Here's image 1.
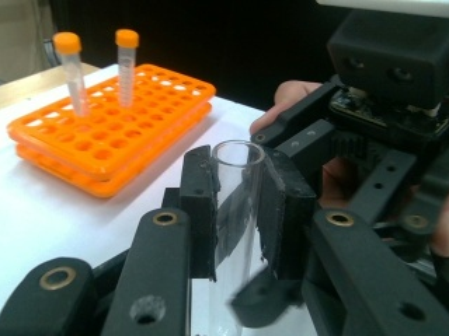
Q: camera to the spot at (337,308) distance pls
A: 69 mm
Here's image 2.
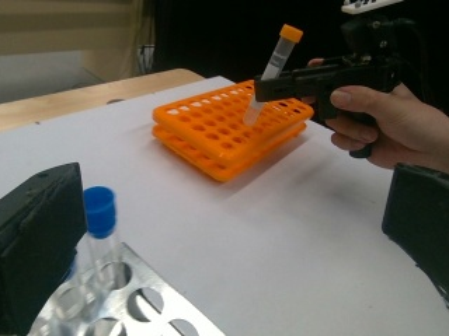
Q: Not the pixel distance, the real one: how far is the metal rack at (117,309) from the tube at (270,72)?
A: 273 mm
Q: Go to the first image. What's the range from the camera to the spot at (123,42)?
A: 292 mm
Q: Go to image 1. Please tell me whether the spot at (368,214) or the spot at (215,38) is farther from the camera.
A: the spot at (215,38)
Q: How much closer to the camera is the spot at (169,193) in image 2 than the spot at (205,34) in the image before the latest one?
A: 756 mm
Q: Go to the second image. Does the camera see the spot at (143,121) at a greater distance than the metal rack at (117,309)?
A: yes
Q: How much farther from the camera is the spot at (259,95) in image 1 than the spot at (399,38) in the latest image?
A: 788 mm
